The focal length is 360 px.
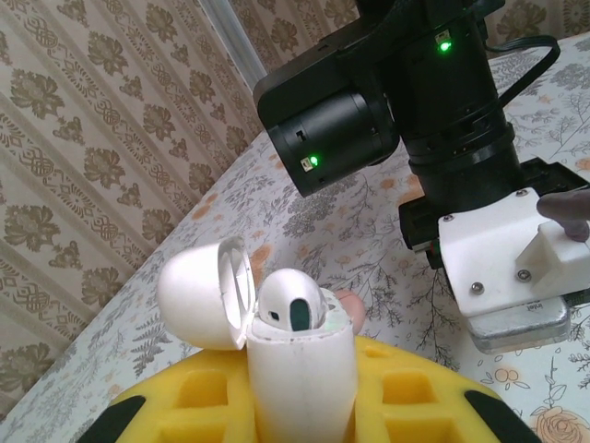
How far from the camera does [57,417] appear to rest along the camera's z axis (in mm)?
417

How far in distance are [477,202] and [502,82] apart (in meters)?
0.407

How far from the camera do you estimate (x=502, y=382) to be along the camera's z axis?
0.231m

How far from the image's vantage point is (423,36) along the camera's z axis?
0.566 feet

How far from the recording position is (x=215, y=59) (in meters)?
0.792

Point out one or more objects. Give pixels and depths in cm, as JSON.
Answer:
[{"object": "lid", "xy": [197, 291], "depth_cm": 6.7}, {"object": "white charging case", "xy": [300, 378], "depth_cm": 5.8}]

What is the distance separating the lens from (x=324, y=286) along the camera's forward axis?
1.226ft

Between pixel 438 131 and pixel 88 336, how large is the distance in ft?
1.812

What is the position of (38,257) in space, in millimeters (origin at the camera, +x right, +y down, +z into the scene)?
(-376, 52, 514)

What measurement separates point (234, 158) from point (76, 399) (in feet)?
1.796

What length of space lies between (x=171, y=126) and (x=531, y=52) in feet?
2.047

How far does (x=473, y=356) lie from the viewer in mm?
251

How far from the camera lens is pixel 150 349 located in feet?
1.416

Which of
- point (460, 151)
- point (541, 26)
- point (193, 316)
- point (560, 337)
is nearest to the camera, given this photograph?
point (193, 316)

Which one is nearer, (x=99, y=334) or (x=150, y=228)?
(x=99, y=334)

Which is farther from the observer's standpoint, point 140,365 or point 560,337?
point 140,365

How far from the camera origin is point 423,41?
6.84 inches

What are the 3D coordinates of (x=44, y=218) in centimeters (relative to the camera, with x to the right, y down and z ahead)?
(-37.3, -0.6, 52.3)
